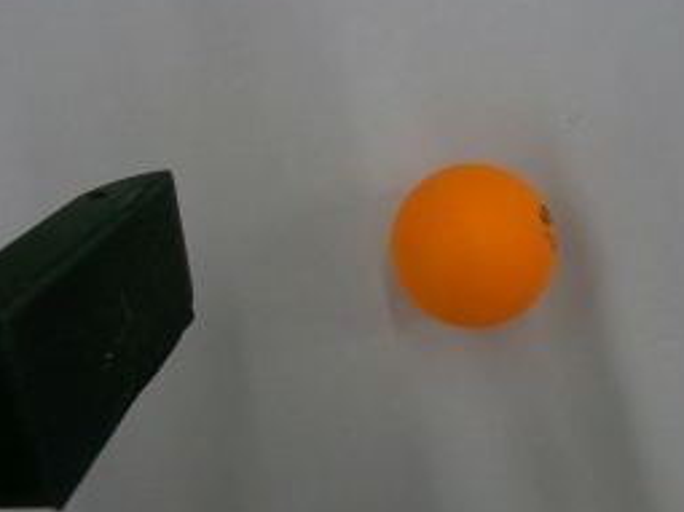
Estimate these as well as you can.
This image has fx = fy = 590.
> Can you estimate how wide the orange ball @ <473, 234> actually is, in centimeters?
I'd estimate 3.8 cm.
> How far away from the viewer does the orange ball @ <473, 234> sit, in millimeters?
I'd estimate 130 mm.
